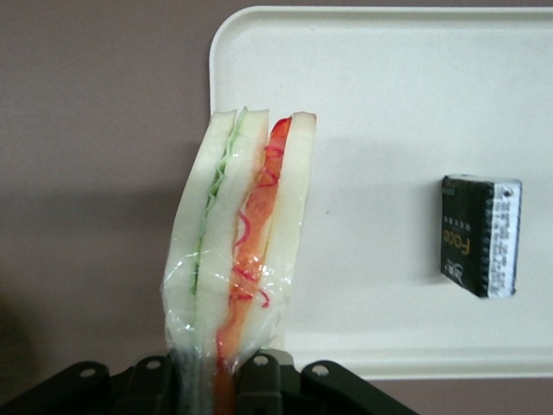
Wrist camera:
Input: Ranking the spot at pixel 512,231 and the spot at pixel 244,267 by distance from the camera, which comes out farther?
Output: spot at pixel 512,231
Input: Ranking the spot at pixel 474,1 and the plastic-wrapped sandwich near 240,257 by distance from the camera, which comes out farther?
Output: spot at pixel 474,1
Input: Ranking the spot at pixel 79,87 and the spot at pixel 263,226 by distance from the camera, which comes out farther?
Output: spot at pixel 79,87
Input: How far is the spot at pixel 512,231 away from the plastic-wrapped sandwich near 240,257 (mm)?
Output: 182
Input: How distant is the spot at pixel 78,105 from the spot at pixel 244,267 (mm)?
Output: 205
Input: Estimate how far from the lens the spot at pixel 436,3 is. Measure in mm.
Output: 254
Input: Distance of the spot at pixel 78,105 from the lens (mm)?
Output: 257
